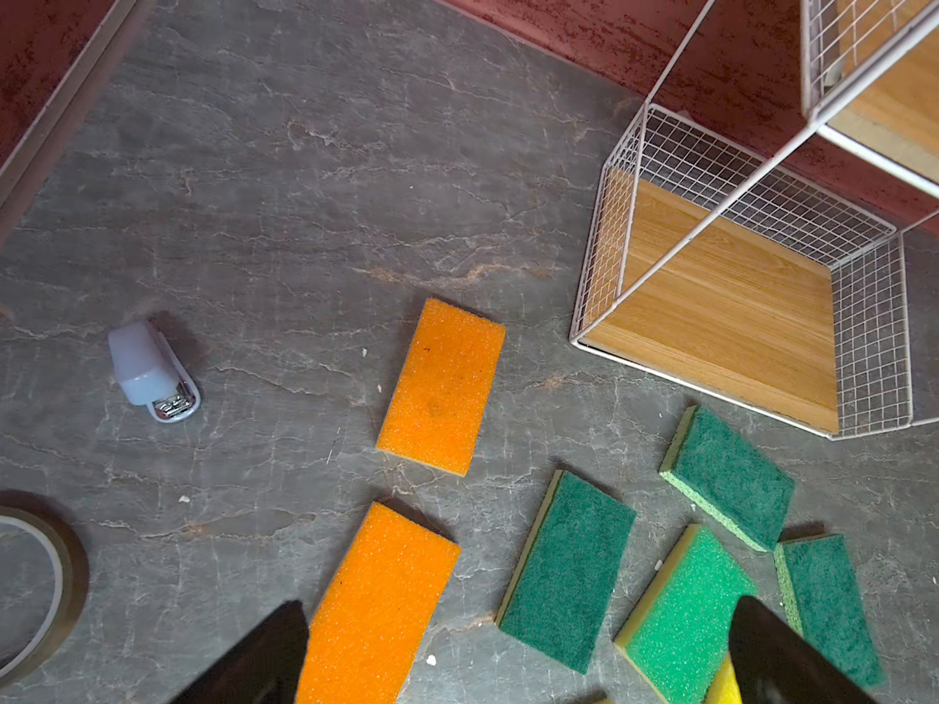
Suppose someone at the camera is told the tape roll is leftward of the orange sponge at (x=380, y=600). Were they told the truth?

yes

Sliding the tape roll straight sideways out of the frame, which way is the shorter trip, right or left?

left

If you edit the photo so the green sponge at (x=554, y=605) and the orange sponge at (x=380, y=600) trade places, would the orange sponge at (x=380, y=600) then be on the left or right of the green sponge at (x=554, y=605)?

right

